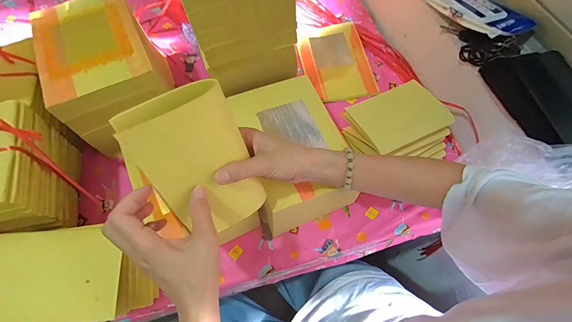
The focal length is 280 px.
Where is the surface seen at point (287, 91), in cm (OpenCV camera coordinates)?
(0.2, -12.3, 49.5)

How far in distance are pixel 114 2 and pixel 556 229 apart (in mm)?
696

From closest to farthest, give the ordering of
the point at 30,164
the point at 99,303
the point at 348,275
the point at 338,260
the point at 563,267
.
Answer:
the point at 563,267
the point at 99,303
the point at 30,164
the point at 338,260
the point at 348,275

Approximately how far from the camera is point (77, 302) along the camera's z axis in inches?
13.36

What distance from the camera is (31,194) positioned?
380 millimetres

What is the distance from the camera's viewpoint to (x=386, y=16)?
69.8cm

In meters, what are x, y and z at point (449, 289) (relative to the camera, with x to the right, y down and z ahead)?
(0.425, 0.334, 0.722)

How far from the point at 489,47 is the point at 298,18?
0.458m

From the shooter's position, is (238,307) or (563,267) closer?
(563,267)

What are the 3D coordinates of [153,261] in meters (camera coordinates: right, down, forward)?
(-0.121, 0.092, 0.252)

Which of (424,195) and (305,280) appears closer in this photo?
(424,195)

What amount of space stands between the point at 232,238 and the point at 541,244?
1.313ft

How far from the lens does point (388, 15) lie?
685 millimetres

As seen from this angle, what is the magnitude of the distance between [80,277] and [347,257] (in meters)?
0.409

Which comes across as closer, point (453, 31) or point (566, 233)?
point (566, 233)

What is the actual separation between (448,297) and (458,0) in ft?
2.297

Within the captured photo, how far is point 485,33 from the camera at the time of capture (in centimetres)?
45.7

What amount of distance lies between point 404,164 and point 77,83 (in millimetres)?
490

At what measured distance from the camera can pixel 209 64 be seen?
46.0 centimetres

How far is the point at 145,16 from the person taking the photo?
73.1cm

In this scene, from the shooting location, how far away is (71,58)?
17.45 inches

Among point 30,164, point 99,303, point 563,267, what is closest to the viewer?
point 563,267

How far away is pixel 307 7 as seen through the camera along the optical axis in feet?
2.469
